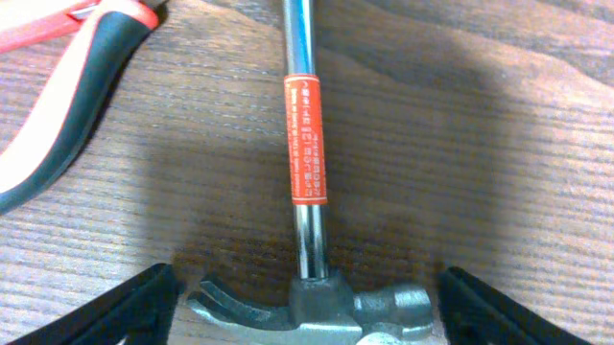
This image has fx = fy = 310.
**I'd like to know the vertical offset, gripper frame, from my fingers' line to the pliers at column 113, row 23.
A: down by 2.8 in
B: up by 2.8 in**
B

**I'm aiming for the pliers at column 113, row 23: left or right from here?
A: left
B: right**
A

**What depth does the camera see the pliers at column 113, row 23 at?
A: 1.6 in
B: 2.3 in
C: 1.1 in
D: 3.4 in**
D

